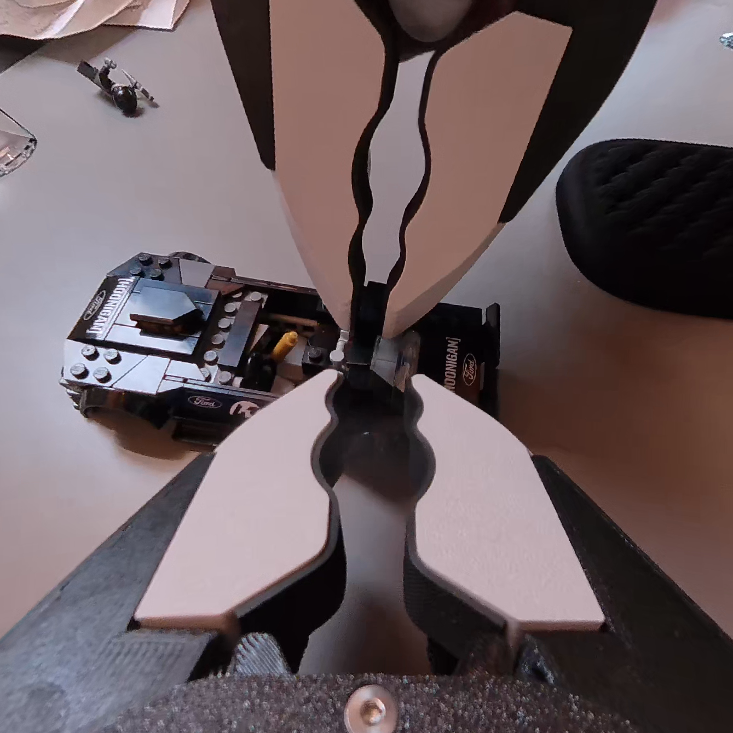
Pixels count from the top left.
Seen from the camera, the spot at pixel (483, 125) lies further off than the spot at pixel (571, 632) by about 53 millimetres.
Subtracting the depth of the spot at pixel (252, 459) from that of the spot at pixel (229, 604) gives -30 millimetres.
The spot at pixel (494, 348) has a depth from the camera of 173 millimetres.
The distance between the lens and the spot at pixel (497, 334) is 174 millimetres.
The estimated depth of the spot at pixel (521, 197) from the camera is 119 millimetres.
